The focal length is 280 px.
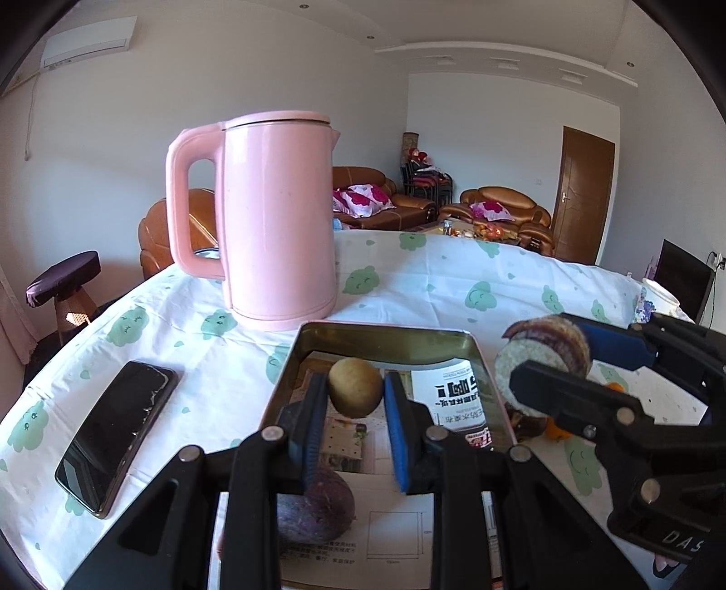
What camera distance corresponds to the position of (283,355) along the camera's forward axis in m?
0.263

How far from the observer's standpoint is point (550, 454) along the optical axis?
0.158m

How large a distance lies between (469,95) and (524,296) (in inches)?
179.13

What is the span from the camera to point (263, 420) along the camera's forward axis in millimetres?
140

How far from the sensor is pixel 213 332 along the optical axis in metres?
0.281

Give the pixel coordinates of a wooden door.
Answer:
(585, 195)

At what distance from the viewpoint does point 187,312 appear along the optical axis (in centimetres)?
30.5

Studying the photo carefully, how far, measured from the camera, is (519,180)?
3271 millimetres

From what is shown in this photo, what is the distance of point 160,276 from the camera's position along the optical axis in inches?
13.97

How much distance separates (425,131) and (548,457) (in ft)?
15.878

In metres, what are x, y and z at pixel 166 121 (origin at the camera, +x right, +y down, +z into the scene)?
(-1.485, -1.482, 1.411)

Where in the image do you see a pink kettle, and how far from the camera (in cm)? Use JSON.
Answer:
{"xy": [276, 218], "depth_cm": 25.1}

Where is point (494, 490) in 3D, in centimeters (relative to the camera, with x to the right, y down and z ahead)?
(4.1, 5.3, 6.2)

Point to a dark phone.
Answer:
(118, 435)

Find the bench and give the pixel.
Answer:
(63, 278)

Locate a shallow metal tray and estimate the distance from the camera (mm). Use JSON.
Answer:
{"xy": [386, 336], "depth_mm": 238}

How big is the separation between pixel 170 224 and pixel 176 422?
188 mm

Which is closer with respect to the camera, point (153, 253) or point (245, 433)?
point (245, 433)

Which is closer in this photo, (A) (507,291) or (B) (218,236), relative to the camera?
(B) (218,236)

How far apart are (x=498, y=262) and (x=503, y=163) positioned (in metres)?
4.105

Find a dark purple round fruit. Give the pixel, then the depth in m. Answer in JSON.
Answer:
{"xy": [317, 508], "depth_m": 0.100}

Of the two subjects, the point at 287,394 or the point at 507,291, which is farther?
the point at 507,291

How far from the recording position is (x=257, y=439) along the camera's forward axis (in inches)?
2.86
